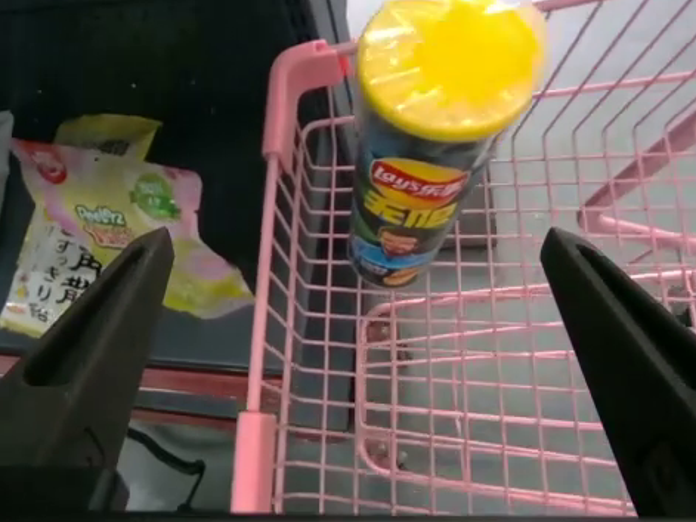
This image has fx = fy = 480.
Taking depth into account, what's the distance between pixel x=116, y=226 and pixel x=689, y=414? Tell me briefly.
distance from pixel x=116, y=226 to pixel x=689, y=414 is roughly 37.0 centimeters
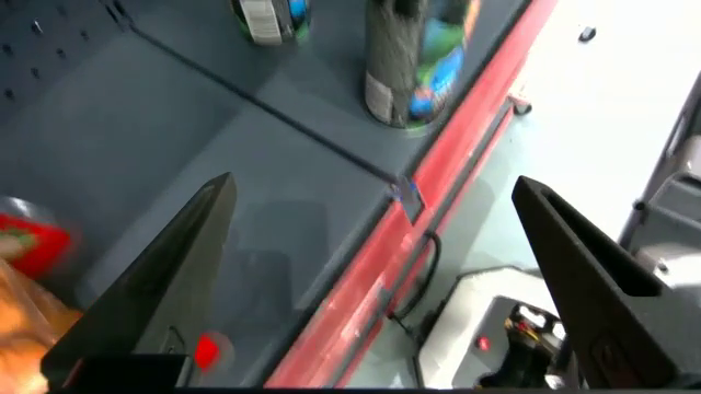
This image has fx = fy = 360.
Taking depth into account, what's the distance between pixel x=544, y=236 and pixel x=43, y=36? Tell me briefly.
distance from pixel x=544, y=236 to pixel x=43, y=36 is roughly 37.3 centimeters
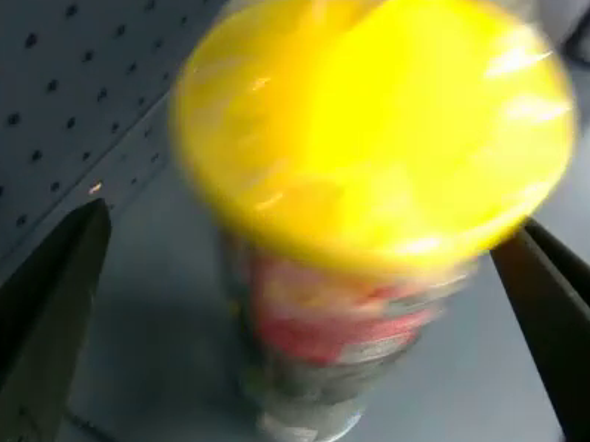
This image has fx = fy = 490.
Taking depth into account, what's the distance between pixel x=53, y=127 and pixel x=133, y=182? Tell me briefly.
distance from pixel x=53, y=127 to pixel x=133, y=182 is roughly 8.5 centimeters
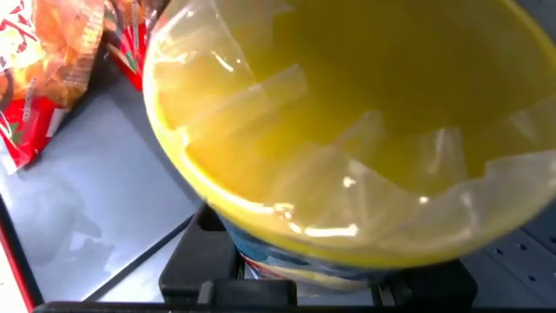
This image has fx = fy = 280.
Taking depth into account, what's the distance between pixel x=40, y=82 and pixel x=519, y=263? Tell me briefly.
distance from pixel x=40, y=82 to pixel x=519, y=263 is roughly 41.6 centimeters
